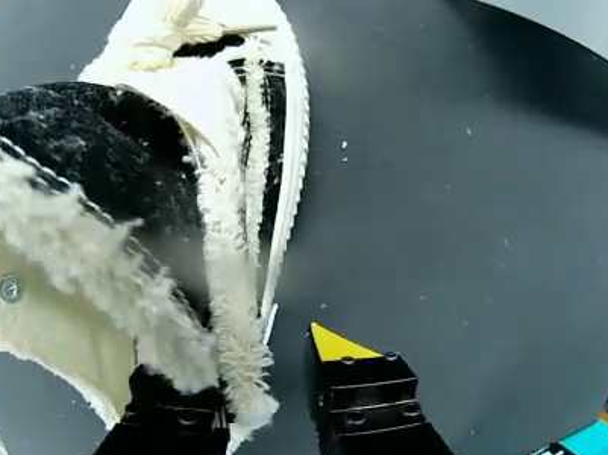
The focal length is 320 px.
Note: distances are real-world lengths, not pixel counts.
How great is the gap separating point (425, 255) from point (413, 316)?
1.39 inches

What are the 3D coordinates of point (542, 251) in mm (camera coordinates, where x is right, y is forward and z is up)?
(163, 174, -18)

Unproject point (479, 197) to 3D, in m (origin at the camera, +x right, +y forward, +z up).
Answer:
(0.104, 0.168, 0.016)

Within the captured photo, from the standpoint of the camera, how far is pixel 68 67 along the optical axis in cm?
14.7

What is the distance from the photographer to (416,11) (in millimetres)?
157

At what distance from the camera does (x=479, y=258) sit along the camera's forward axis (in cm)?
17.1

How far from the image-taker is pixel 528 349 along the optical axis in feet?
0.59

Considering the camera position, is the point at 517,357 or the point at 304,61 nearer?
the point at 304,61

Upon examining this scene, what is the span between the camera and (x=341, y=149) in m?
0.16

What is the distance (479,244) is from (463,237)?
0.01 meters

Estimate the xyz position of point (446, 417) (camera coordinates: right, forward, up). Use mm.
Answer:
(103, 180, -133)

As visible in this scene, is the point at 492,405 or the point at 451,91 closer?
the point at 451,91

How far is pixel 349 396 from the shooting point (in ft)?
0.26

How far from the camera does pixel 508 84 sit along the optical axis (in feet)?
0.54

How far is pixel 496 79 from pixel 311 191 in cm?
14.3

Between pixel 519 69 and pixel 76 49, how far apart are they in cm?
29.8

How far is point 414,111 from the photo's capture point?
0.532 ft

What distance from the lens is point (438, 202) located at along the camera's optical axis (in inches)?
6.58

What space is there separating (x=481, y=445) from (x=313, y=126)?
0.888 feet

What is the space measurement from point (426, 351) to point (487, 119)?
144 mm

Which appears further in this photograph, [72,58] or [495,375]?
[495,375]
